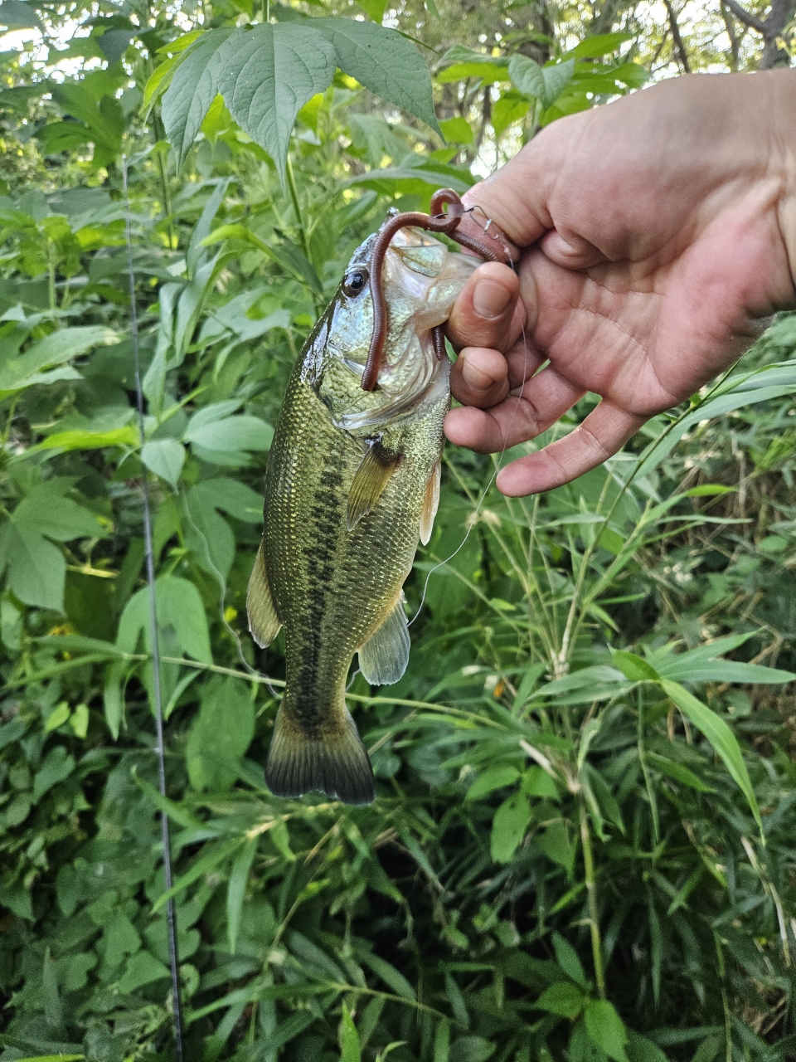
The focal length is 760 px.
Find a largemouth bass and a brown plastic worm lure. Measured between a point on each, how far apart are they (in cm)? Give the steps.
Largemouth bass: at (353, 504), depth ≈ 25.5 cm
Brown plastic worm lure: at (435, 226), depth ≈ 23.6 cm
Difference in the image plane ≈ 8.9 cm
Depth difference = 25.5 − 23.6 = 1.9 cm
Distance = √(difference in the image plane² + depth difference²) = √(8.9² + 1.9²) = 9.1 cm
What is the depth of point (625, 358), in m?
0.309
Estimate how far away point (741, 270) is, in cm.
26.5
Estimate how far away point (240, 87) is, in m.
0.229
